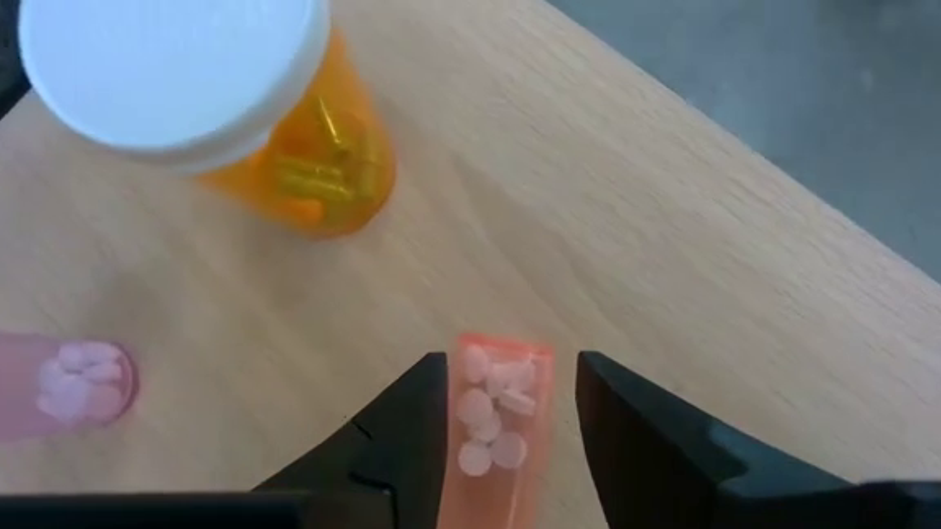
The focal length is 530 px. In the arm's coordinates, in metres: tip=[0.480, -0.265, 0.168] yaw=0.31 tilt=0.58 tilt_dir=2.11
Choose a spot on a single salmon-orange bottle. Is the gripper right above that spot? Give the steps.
Single salmon-orange bottle: pixel (490, 449)
Spot straight below the gripper: (527, 381)
Error right in the picture ~ -0.009 m
Error up in the picture ~ -0.015 m
Picture right, in the arm's axes = (cos(yaw), sin(yaw)) = (cos(0.31), sin(0.31)) = (0.952, 0.305)
Picture up, in the arm's axes = (-sin(yaw), cos(yaw)) = (-0.305, 0.952)
Move = error right * picture right + error up * picture up = -0.009 * (0.952, 0.305) + (-0.015) * (-0.305, 0.952) = (-0.004, -0.017) m
Target = tip + move = (0.480, -0.265) + (-0.004, -0.017) = (0.476, -0.282) m
Length of the move = sqrt((-0.004)**2 + (-0.017)**2) = 0.017 m
Lined up (within 0.02 m)? 0.017 < 0.02, so yes
